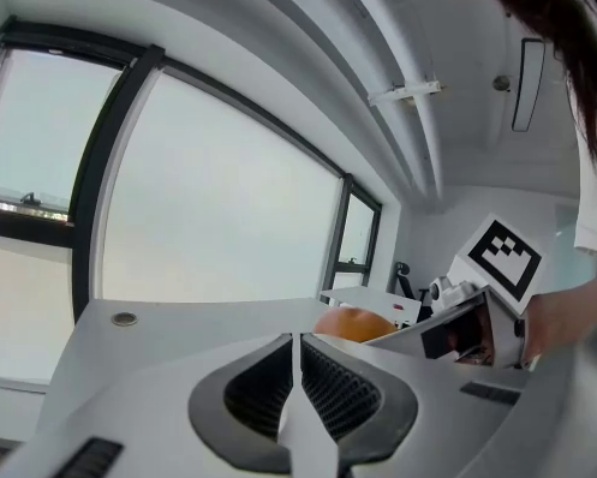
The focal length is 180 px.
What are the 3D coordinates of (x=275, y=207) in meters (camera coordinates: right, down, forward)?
(-0.150, -0.210, 1.177)

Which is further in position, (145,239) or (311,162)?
(311,162)

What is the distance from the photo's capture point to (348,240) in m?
1.846

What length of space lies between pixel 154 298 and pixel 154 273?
0.129m

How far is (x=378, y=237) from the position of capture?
214.9 centimetres

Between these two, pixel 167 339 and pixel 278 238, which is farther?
pixel 278 238

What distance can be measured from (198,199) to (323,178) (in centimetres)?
100.8

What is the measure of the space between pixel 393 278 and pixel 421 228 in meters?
0.989

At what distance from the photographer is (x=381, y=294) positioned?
4.287 ft

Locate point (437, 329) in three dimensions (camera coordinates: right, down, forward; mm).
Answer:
(95, 61, 97)

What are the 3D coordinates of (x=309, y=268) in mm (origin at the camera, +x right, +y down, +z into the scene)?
(90, 245, 1490)

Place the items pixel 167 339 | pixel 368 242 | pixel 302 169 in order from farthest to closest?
1. pixel 368 242
2. pixel 302 169
3. pixel 167 339

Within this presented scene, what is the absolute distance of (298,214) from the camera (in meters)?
1.327

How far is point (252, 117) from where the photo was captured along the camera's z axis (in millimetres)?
943

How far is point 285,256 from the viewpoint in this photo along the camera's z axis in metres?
1.290

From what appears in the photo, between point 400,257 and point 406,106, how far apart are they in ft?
6.269

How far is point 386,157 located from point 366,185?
0.338 metres

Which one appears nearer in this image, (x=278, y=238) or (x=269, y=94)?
(x=269, y=94)

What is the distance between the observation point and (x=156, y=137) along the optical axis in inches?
25.44

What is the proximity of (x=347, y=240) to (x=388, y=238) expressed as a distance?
0.637 metres

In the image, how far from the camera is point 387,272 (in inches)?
79.36

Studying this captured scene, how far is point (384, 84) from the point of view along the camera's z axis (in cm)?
76.8

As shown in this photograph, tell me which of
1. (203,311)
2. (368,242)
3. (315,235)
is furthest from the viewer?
(368,242)
